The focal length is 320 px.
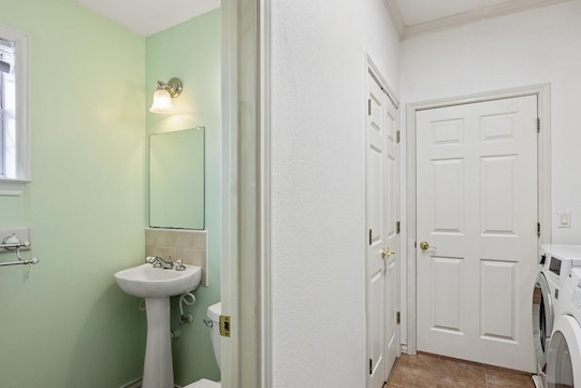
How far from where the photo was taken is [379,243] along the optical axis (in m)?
2.01

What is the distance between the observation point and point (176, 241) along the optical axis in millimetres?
2291

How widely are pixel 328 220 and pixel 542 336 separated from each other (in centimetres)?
164

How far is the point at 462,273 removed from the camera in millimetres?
2470

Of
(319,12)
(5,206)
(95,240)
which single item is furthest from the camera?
(95,240)

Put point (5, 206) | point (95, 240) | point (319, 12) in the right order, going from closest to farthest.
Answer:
point (319, 12) < point (5, 206) < point (95, 240)

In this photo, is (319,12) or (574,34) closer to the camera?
(319,12)

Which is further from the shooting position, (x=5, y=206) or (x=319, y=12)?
(x=5, y=206)

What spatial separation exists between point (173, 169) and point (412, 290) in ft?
7.00

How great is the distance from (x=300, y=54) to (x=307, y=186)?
0.44 m

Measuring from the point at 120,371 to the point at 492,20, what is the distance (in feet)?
12.2

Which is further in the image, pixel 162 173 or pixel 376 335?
pixel 162 173

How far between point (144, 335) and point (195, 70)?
6.50 ft

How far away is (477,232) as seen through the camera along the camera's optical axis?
2.43m

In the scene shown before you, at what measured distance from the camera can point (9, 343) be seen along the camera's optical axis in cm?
165

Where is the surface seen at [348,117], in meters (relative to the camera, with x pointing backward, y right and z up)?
(-1.49, 0.27, 0.35)

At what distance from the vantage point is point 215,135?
2.18 meters

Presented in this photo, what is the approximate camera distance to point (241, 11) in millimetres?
865

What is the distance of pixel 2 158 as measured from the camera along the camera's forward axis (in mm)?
1755

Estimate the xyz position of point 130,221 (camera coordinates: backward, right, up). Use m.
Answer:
(-2.34, -1.19, -0.21)

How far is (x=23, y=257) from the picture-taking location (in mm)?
1736

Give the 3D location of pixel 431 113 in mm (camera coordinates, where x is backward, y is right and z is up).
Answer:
(-2601, 1138, 649)

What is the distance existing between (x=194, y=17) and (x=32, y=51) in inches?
39.5
